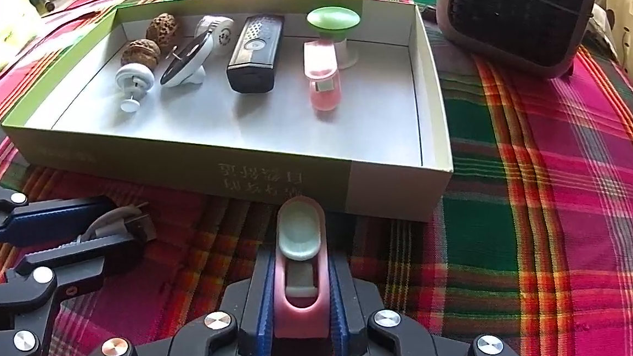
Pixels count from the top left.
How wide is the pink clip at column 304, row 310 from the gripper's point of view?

0.017 meters

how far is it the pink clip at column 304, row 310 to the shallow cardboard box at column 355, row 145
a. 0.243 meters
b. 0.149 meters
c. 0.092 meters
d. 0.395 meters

c

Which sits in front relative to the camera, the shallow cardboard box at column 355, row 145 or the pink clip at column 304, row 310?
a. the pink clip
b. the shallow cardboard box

a

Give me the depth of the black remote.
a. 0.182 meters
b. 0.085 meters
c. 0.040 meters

a

